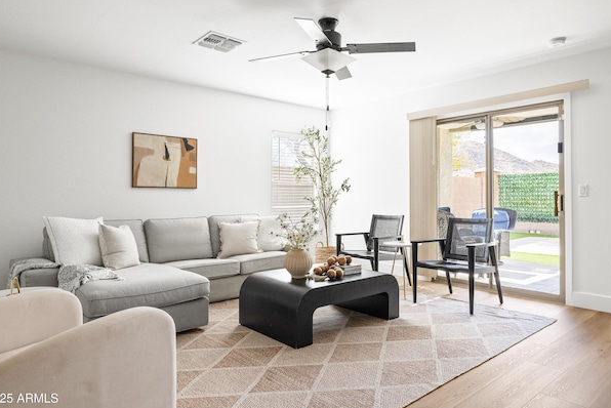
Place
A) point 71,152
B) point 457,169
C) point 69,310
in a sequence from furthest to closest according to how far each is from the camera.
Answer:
point 457,169 > point 71,152 > point 69,310

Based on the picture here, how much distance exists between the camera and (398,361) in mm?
2724

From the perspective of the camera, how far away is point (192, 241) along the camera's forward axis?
181 inches

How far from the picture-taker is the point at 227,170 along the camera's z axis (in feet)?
17.8

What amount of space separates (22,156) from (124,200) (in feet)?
3.40

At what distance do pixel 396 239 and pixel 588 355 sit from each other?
8.40 ft

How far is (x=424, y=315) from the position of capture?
3.75 m

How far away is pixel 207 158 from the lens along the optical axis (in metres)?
5.22

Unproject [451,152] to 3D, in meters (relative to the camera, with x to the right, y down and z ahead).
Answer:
(1.89, -0.67, 5.17)

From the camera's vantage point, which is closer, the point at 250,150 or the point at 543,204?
the point at 543,204

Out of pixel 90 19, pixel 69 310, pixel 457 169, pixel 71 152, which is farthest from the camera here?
pixel 457 169

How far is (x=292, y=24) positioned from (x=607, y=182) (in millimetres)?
3290

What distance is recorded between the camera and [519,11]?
3.05 m

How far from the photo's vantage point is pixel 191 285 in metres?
3.37

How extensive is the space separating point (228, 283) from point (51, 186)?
2025 millimetres

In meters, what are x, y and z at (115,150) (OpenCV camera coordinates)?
(-2.11, -0.60, 4.49)

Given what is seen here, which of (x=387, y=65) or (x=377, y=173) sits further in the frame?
(x=377, y=173)

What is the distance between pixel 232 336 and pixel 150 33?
8.69ft

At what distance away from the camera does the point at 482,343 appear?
119 inches

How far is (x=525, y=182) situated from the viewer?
14.7 feet

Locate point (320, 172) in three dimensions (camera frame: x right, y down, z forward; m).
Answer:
(0.23, -0.49, 6.24)

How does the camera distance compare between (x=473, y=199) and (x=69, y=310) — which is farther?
(x=473, y=199)

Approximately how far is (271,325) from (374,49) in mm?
2255
